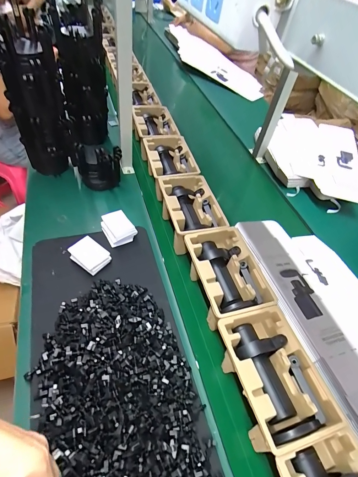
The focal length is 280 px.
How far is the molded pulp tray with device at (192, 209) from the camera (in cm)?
81.9
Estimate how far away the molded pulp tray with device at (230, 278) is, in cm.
67.0
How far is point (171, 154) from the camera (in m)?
0.902
